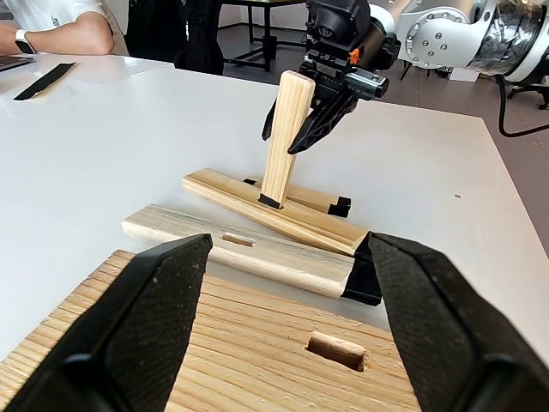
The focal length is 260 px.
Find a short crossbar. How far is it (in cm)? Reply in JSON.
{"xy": [283, 128], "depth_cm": 22.9}
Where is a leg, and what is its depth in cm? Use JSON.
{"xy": [292, 221], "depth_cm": 25.5}
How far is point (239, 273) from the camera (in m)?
0.226
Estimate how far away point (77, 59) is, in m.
0.703
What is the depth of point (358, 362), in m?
0.165
